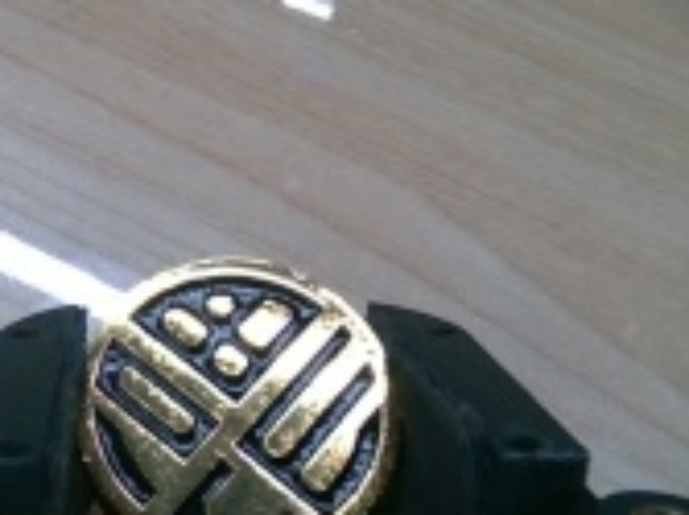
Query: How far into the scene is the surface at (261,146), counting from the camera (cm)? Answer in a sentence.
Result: The surface at (261,146) has a depth from the camera of 14.3 centimeters.
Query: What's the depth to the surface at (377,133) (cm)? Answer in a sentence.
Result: The z-distance from the camera to the surface at (377,133) is 14.9 centimeters.
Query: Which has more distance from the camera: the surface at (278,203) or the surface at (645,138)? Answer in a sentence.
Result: When the surface at (645,138) and the surface at (278,203) are compared by camera distance, the farther is the surface at (645,138).
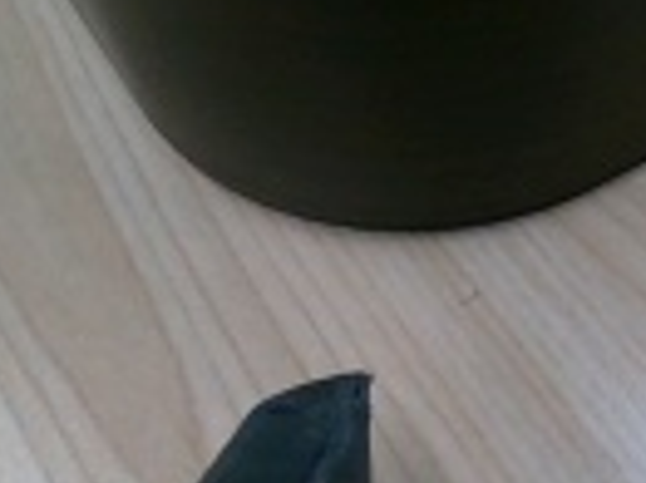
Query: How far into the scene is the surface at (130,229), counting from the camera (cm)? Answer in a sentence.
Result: The surface at (130,229) has a depth from the camera of 14.0 centimeters.
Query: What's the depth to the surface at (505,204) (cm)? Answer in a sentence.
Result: The z-distance from the camera to the surface at (505,204) is 12.9 centimeters.
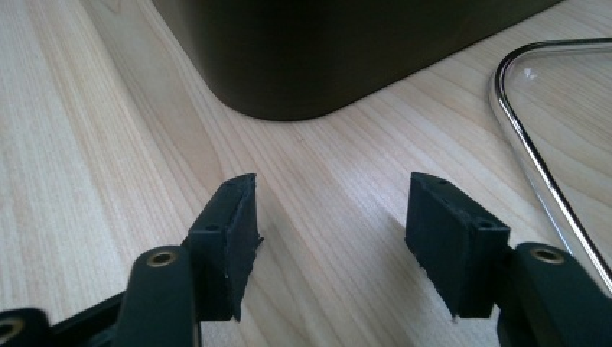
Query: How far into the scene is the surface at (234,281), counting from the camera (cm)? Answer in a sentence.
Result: The surface at (234,281) has a depth from the camera of 6.7 centimeters.
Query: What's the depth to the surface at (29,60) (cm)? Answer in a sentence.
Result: The z-distance from the camera to the surface at (29,60) is 15.6 centimeters.
